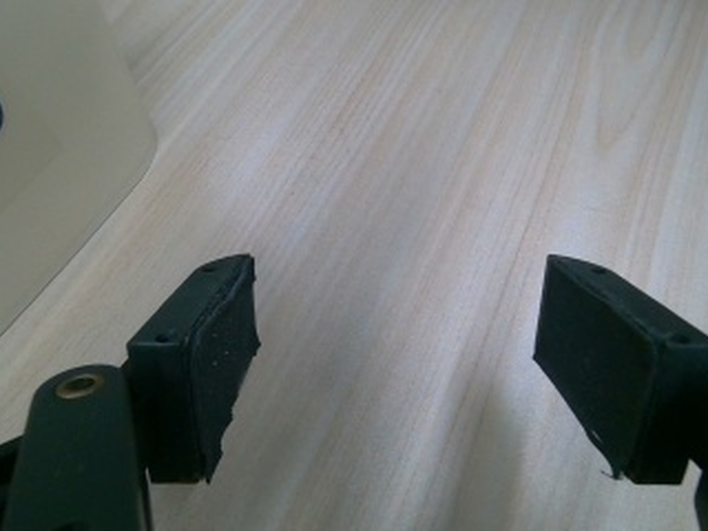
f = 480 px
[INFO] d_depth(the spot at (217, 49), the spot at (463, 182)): 0.03 m
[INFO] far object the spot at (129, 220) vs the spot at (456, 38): The spot at (456, 38)
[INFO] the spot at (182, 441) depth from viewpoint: 0.07 m
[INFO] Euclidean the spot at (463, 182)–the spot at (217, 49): 0.11 m
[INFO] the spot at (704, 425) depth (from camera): 0.07 m
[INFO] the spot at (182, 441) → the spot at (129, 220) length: 0.10 m
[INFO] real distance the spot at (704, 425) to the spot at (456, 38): 0.16 m
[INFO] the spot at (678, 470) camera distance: 0.07 m
